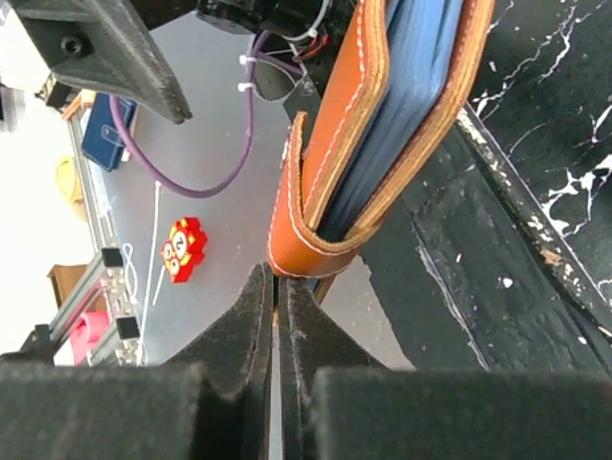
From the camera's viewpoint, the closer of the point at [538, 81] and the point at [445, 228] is the point at [538, 81].
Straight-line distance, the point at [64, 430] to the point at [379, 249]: three hundred eighty-two millimetres.
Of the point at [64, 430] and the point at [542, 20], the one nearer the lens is the point at [64, 430].
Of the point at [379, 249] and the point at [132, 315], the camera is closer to the point at [379, 249].
